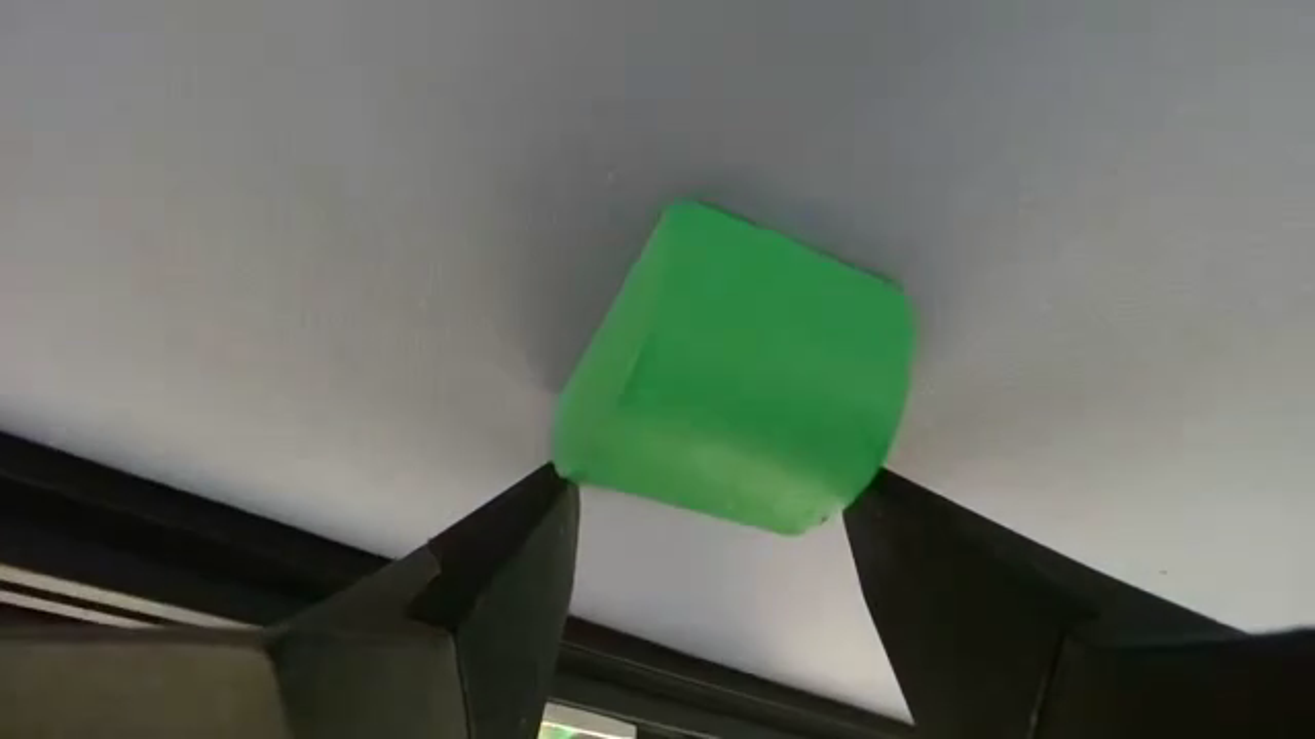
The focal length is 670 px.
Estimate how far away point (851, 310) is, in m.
0.075
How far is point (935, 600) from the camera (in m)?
0.082
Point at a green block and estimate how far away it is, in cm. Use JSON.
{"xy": [732, 401], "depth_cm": 7.5}
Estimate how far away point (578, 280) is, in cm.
7.9
